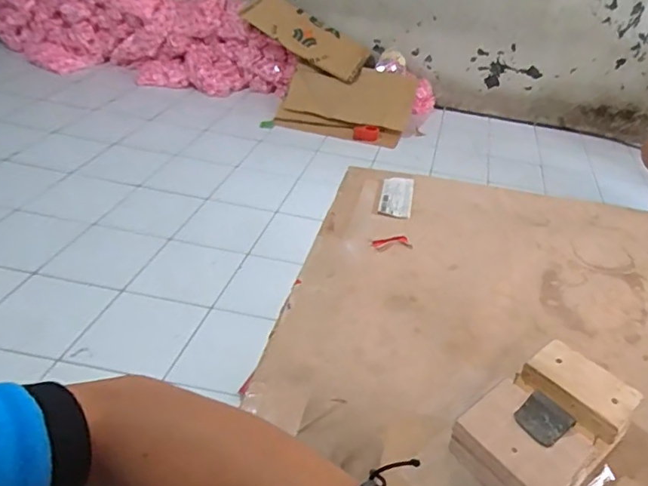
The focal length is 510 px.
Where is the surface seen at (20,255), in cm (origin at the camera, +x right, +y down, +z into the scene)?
(-103.0, 4.2, 199.1)

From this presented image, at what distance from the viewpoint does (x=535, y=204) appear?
2.037 feet

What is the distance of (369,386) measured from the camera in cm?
39.7

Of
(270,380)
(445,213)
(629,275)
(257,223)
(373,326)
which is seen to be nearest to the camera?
(270,380)

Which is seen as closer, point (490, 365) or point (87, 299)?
point (490, 365)

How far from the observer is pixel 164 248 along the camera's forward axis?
6.491 feet

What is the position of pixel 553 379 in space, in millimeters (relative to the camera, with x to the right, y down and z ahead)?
(172, 103, 358)

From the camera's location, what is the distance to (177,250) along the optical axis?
6.486ft

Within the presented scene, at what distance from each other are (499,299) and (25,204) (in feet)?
7.15

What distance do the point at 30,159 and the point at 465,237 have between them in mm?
2476

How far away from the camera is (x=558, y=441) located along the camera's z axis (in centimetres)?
31.2

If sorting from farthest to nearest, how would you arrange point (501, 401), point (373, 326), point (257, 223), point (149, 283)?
point (257, 223) → point (149, 283) → point (373, 326) → point (501, 401)

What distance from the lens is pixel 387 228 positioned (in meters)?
0.58

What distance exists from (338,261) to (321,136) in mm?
2267

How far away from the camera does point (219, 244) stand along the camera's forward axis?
6.557 feet

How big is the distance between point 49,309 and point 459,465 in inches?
70.73

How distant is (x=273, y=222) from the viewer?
83.01 inches

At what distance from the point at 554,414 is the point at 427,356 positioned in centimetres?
12.1

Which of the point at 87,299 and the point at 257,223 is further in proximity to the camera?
the point at 257,223

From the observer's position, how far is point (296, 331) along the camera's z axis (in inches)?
17.75

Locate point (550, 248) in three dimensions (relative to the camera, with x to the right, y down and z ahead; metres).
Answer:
(0.260, 0.007, 0.546)

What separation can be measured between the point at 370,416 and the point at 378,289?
142mm

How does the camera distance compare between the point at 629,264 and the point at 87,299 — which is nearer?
the point at 629,264
